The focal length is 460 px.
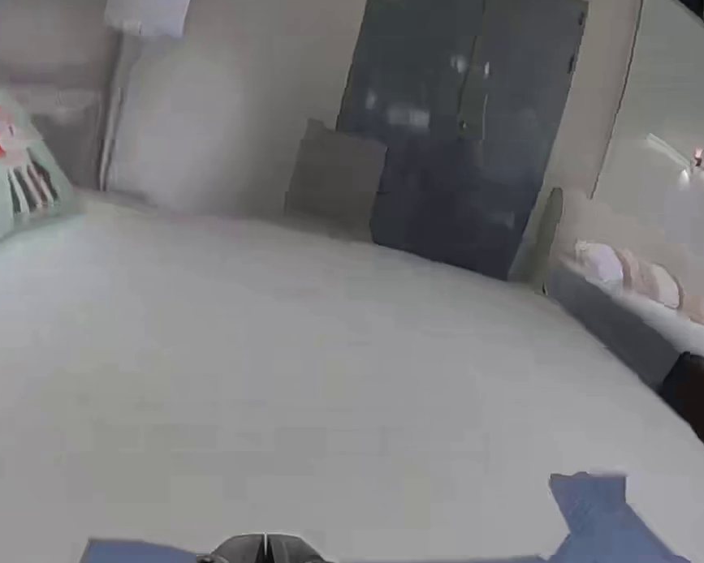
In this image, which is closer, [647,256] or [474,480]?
[474,480]

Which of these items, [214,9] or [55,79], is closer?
[55,79]

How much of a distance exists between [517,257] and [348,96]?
1.586 metres

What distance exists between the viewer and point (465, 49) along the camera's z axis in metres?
2.670

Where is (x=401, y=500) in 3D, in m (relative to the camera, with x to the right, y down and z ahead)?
(0.053, 0.210, 0.413)

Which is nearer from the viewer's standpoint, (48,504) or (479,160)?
(48,504)

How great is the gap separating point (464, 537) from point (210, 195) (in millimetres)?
2637

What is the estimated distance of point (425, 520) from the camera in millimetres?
395

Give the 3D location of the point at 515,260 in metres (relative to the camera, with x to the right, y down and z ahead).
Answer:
(1.168, -0.168, 3.210)

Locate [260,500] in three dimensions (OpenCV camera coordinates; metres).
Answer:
(-0.075, 0.188, 0.359)

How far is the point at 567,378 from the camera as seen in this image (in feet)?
2.843

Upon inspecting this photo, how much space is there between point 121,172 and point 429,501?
274.2cm

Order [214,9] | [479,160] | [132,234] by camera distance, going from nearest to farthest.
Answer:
1. [132,234]
2. [214,9]
3. [479,160]

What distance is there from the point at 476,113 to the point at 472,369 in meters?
2.469

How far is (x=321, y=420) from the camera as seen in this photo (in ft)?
1.631

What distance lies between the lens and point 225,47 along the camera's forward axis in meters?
2.448

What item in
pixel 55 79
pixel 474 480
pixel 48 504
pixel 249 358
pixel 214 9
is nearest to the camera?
pixel 48 504

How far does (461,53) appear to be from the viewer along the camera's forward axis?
2.677 m

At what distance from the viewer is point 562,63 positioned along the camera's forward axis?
2763 millimetres

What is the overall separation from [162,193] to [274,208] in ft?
2.279

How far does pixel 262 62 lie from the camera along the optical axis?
2517 millimetres

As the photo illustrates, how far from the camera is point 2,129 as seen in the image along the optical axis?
73.3 centimetres

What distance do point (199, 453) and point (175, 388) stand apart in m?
0.106
